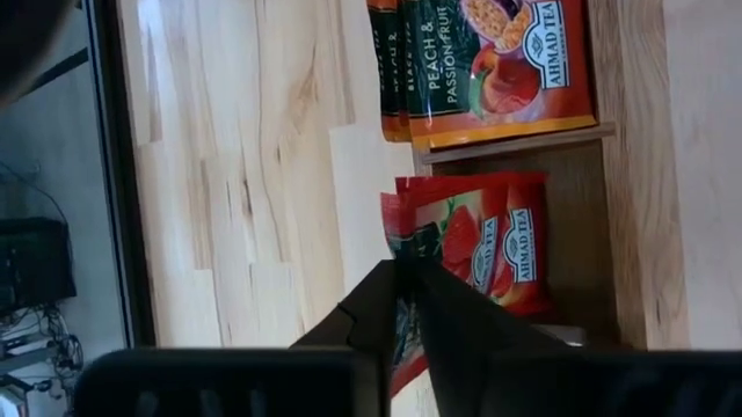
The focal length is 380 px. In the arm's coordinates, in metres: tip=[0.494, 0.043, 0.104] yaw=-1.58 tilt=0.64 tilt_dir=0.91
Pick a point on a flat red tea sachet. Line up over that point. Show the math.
Flat red tea sachet: pixel (481, 249)
Spot straight below the gripper: (492, 252)
Error right in the picture ≈ 0.009 m (as if seen from straight overhead; perspective puts the point's pixel left of the landing spot)
Error up in the picture ≈ 0.006 m
Picture right, in the arm's axes = (cos(yaw), sin(yaw)) = (cos(-1.58), sin(-1.58)) = (-0.009, -1.000)
Picture up, in the arm's axes = (-sin(yaw), cos(yaw)) = (1.000, -0.009)
Move = error right × picture right + error up × picture up = 0.009 × (-0.009, -1.000) + 0.006 × (1.000, -0.009) = (0.006, -0.009) m
Target = tip + move = (0.494, 0.043) + (0.006, -0.009) = (0.500, 0.034) m
Length of the move = √(0.006² + (-0.009)²) = 0.011 m
Lined up to begin with (within 0.02 m)? 0.011 < 0.02, so yes
